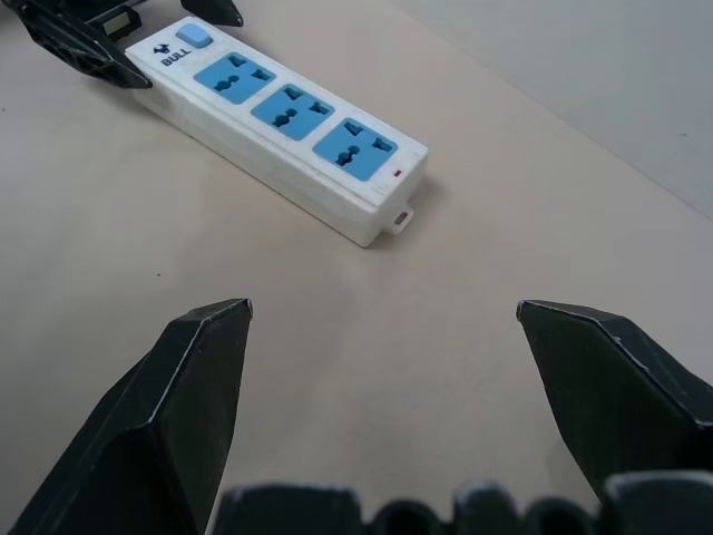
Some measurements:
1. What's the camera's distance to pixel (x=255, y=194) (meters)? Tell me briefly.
Pixel (x=255, y=194) is at a depth of 0.26 meters.
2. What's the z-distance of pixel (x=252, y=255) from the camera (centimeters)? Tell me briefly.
The estimated depth of pixel (x=252, y=255) from the camera is 24 centimeters.
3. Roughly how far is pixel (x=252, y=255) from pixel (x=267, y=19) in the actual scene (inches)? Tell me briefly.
Straight-line distance, pixel (x=252, y=255) to pixel (x=267, y=19): 9 inches.
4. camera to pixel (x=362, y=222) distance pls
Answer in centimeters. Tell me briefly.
The distance between the lens and pixel (x=362, y=222) is 23 centimeters.
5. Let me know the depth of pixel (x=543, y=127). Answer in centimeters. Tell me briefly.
Pixel (x=543, y=127) sits 34 centimeters from the camera.
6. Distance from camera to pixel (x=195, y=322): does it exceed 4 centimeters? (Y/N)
Y.
